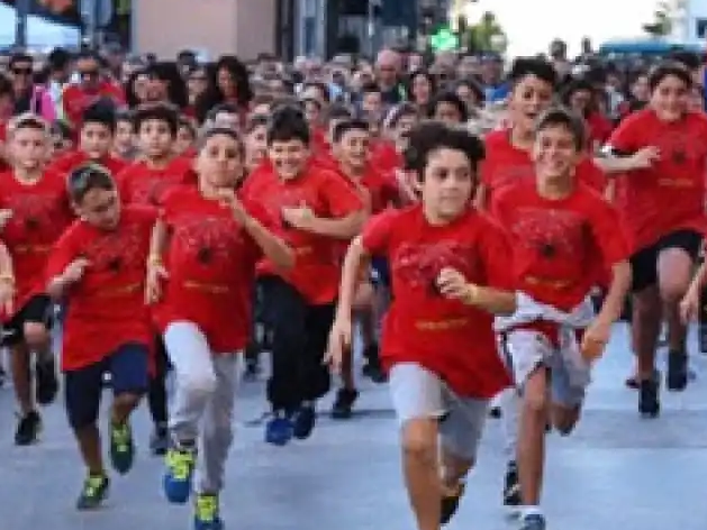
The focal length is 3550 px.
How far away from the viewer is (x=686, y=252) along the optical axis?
61.4ft

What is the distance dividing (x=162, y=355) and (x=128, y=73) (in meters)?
13.0

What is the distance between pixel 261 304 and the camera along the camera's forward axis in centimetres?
1670

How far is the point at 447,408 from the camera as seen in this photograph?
11707 millimetres

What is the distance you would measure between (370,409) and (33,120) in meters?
3.18

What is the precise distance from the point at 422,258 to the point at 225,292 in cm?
211

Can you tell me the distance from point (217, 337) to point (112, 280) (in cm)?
52

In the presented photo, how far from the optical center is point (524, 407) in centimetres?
1244

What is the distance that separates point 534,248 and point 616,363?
29.1ft

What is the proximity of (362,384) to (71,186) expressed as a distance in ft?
19.3

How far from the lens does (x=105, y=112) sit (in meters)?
16.8

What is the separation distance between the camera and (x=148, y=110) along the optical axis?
54.0ft

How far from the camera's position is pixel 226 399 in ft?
43.4

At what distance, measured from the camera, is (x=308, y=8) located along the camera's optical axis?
2865 inches

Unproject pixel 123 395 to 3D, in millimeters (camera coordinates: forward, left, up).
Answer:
(13770, 884, -503)

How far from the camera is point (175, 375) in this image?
13.4 meters

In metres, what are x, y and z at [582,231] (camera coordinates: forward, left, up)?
(12.68, -0.82, 0.12)

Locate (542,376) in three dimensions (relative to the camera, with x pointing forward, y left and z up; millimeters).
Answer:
(12510, -665, -395)
